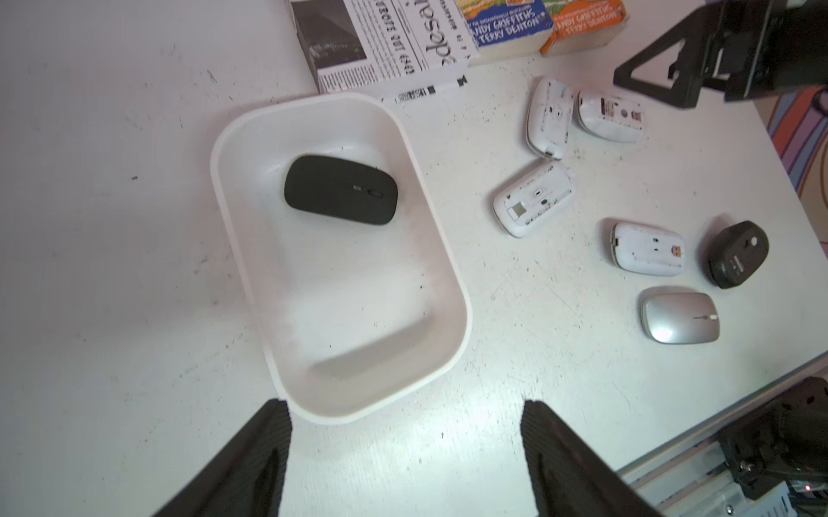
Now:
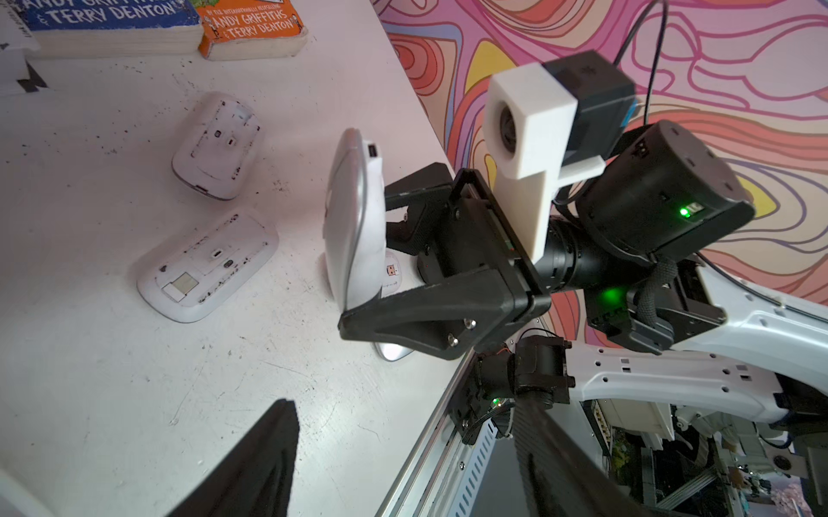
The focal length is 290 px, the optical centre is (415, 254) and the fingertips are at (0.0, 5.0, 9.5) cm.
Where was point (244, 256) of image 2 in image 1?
[555, 198]
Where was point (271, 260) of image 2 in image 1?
[565, 210]
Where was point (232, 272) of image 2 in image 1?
[546, 208]
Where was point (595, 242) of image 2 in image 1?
out of view
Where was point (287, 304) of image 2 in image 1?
[570, 251]
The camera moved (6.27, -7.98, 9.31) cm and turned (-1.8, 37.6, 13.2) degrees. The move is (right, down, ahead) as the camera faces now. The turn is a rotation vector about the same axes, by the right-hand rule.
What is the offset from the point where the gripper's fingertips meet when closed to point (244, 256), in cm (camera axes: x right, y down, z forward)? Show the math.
Same point in image 1: (555, 198)
Lens distortion: small
Corrected for the turn = (555, 198) rotated by (1.8, -37.6, -13.2) degrees = (340, 185)
Disparity in x = 340 - 244 = 96 px
Pixels from centre = 340 - 415 = -75 px
Depth = (focal length * move right - pixels from centre * move ahead) / disparity = (290 * 6.27 - (-75) * 9.31) / 96 = (1818.3 - (-698.25)) / 96 = 2516.55 / 96 = 26.2 cm
Right of the camera = (x - centre x) * depth / focal length = (244 - 415) * 26.2 / 290 = -15.4 cm
Down from the camera = (y - centre y) * depth / focal length = (256 - 254) * 26.2 / 290 = 0.2 cm
Offset = (right, down, depth) - fingertips = (-15.4, 0.2, 26.2) - (0.0, 5.0, 9.5) = (-15.4, -4.8, 16.7) cm
Between the fingers? no
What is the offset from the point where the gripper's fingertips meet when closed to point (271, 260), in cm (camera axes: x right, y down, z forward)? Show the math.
Same point in image 1: (565, 210)
Lens distortion: small
Corrected for the turn = (565, 210) rotated by (1.8, -37.6, -13.2) degrees = (351, 196)
Disparity in x = 351 - 271 = 80 px
Pixels from centre = 351 - 415 = -64 px
Depth = (focal length * move right - pixels from centre * move ahead) / disparity = (290 * 6.27 - (-64) * 9.31) / 80 = (1818.3 - (-595.84)) / 80 = 2414.14 / 80 = 30.2 cm
Right of the camera = (x - centre x) * depth / focal length = (271 - 415) * 30.2 / 290 = -15.0 cm
Down from the camera = (y - centre y) * depth / focal length = (260 - 254) * 30.2 / 290 = 0.6 cm
Offset = (right, down, depth) - fingertips = (-15.0, 0.6, 30.2) - (0.0, 5.0, 9.5) = (-15.0, -4.4, 20.7) cm
Between the fingers? no
